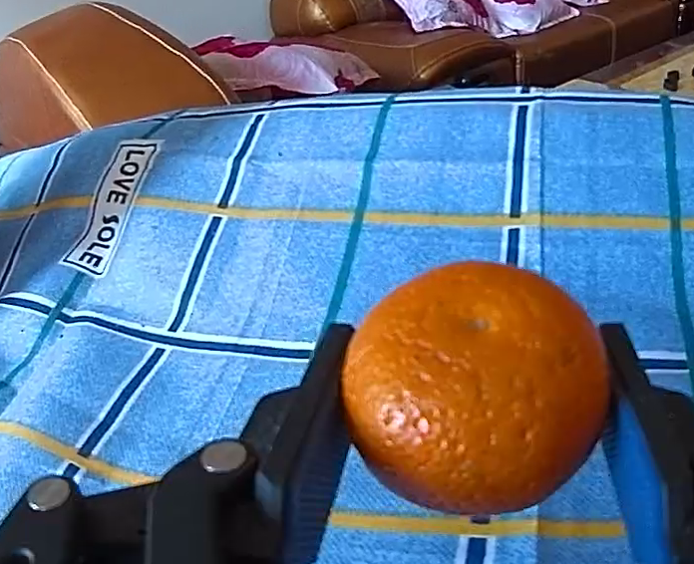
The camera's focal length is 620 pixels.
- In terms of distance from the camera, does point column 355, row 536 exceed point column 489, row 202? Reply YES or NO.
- NO
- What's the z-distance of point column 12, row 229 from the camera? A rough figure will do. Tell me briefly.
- Point column 12, row 229 sits about 381 millimeters away.
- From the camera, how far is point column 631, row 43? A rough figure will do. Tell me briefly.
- Depth: 2395 millimeters.
